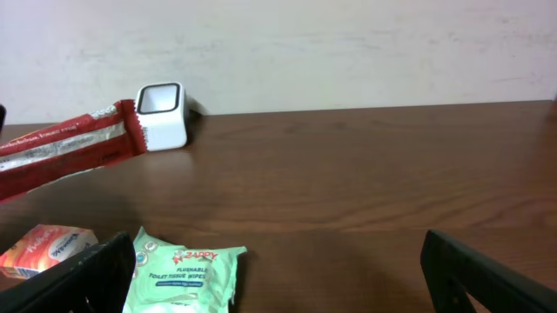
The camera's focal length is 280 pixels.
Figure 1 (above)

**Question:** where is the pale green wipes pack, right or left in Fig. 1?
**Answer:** Left

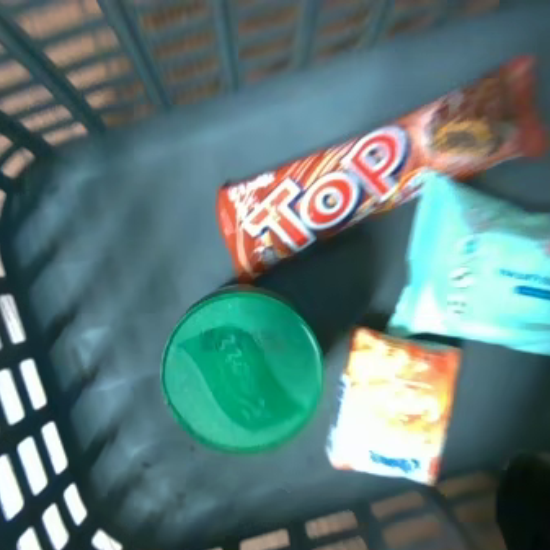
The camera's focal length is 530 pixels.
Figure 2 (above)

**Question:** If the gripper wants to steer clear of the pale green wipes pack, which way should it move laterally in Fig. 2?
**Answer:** Left

